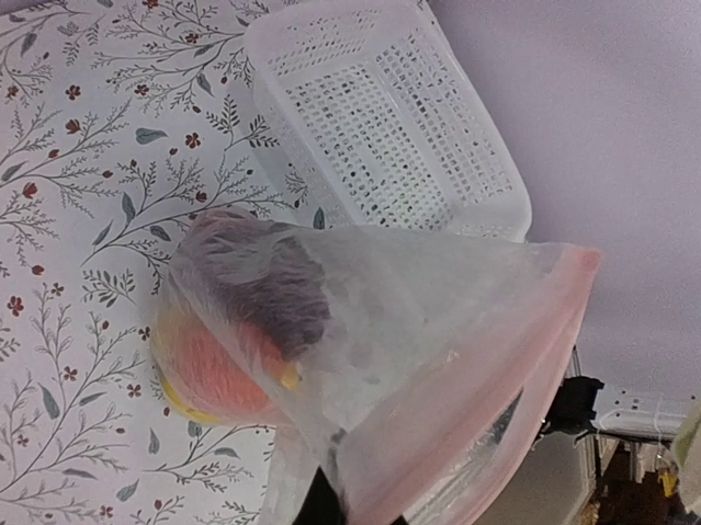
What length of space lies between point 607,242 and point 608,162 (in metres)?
0.15

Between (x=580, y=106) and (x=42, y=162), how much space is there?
0.74 metres

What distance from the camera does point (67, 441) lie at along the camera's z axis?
9.63 inches

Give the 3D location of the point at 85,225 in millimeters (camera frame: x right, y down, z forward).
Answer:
(-240, -33, 279)

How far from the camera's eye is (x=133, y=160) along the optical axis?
308 millimetres

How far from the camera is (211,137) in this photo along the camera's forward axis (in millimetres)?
352

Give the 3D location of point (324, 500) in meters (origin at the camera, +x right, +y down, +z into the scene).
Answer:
(-0.005, 0.047, 0.063)

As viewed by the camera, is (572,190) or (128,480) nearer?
(128,480)

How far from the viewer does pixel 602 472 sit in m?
0.79

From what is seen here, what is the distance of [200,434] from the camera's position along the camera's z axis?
0.31 m

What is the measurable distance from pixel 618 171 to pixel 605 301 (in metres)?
0.26

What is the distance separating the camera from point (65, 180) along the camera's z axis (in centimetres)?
27.1

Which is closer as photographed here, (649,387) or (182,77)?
(182,77)

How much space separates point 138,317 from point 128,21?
32.3cm

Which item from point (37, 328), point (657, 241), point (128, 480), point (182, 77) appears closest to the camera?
point (37, 328)

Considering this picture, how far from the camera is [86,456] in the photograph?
25.1 cm

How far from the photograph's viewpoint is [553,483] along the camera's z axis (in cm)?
63.1

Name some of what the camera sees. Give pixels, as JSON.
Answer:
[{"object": "zipper", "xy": [521, 379]}]
